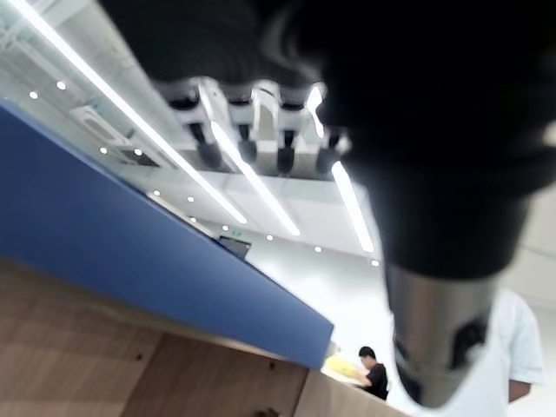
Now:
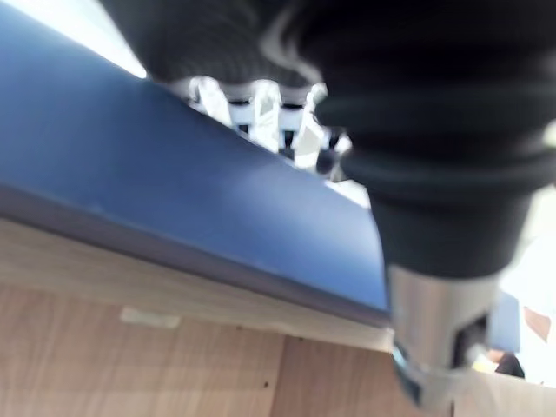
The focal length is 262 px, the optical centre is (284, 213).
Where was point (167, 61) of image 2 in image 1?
on the gripper
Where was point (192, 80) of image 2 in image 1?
on the gripper
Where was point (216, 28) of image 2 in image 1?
on the gripper
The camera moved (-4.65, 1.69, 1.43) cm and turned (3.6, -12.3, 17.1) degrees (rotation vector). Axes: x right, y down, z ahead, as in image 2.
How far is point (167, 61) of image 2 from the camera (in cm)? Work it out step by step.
In image 1: it moves with the camera, so can't triangulate
Depth by eye ≈ 6.8 cm
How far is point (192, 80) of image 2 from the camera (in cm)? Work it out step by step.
In image 1: it moves with the camera, so can't triangulate
Depth by eye ≈ 7.2 cm
